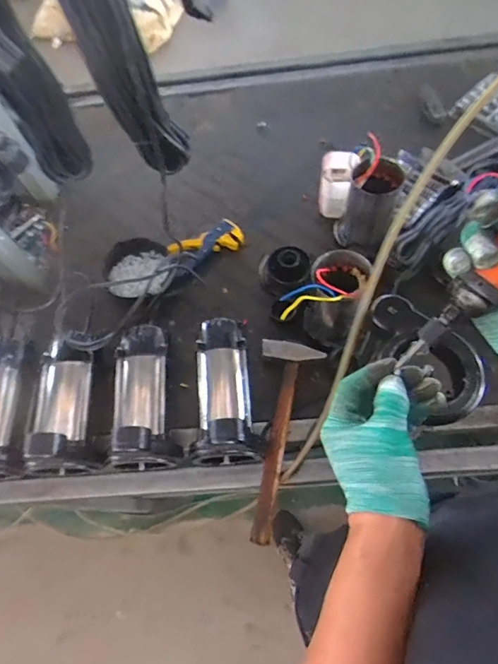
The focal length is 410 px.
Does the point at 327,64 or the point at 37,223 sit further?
the point at 327,64

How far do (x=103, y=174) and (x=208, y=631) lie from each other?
130.7cm

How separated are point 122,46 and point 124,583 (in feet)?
4.765

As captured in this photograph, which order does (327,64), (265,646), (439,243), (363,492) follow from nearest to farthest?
(363,492), (439,243), (327,64), (265,646)

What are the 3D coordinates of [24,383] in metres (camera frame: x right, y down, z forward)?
(-0.387, 0.088, 0.690)

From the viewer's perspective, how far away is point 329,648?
0.304 m

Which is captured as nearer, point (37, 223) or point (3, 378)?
point (3, 378)

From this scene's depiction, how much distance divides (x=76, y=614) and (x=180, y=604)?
0.336 m

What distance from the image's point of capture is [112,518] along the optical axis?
1.260m

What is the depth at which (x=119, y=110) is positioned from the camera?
42.9cm

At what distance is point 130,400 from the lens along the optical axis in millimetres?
659

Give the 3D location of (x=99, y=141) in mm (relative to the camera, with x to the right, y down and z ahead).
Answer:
(-317, -403, 852)

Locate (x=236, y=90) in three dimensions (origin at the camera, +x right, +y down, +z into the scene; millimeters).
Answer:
(-36, -662, 1110)

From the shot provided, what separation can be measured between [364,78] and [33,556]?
1735 millimetres

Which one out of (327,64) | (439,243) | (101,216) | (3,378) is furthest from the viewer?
(327,64)

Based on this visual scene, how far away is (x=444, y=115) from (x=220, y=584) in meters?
1.465

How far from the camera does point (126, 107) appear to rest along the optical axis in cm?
42.6

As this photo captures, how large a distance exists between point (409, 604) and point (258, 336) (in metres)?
0.529

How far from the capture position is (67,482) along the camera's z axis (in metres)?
0.671

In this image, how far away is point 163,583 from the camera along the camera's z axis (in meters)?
1.303

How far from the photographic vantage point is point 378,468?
0.328 metres

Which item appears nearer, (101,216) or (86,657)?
(101,216)

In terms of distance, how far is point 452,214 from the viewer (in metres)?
0.808
